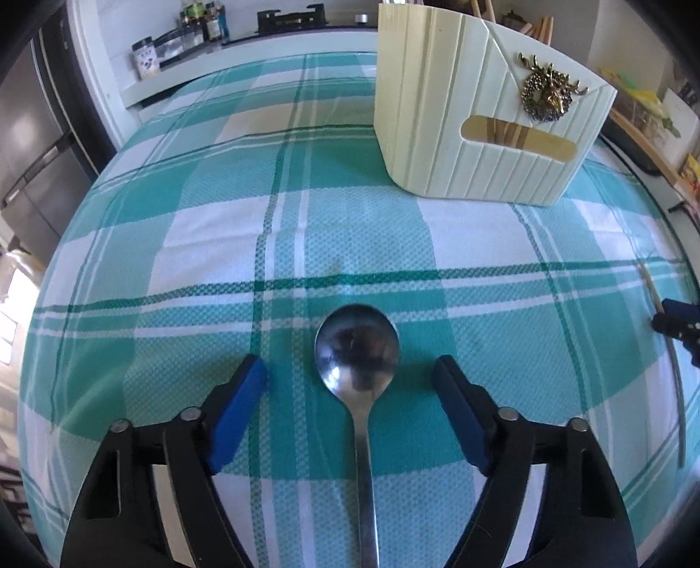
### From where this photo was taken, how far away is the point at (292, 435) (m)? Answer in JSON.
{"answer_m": 0.103}

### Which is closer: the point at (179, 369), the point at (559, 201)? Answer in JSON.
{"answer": "point at (179, 369)"}

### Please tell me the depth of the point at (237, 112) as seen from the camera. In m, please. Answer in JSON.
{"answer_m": 0.256}

